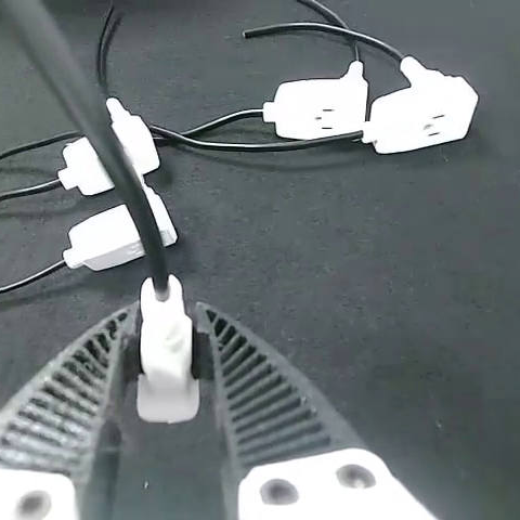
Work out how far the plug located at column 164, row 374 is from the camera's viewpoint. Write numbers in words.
twelve centimetres
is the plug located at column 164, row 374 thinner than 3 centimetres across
yes
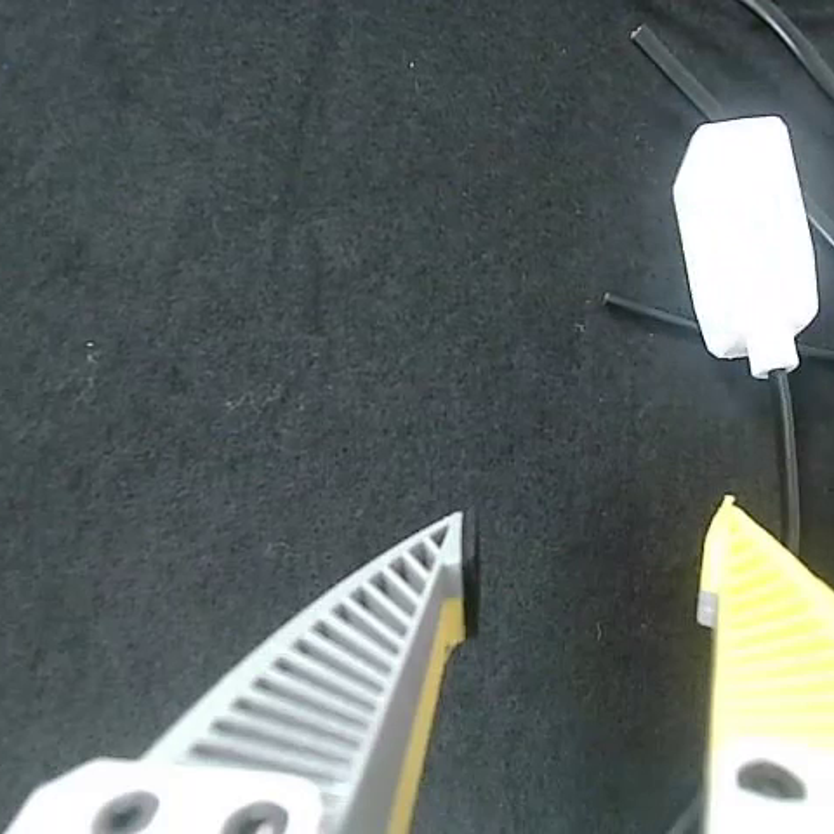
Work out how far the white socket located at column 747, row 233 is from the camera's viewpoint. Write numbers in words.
seventeen centimetres
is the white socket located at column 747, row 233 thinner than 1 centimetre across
no
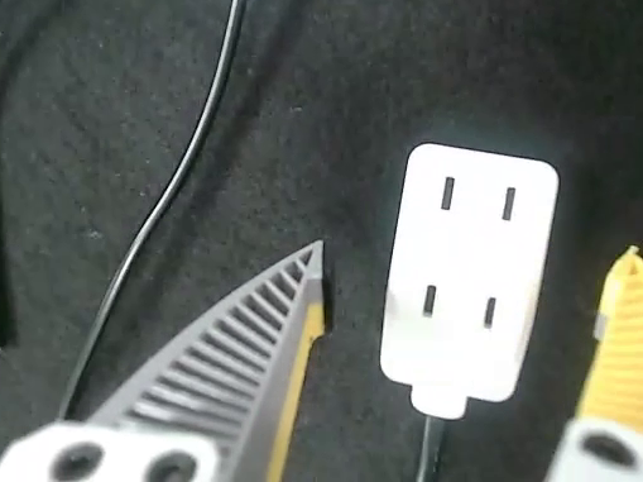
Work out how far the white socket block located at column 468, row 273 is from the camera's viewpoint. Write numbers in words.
eleven centimetres
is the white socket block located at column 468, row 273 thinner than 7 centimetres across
yes
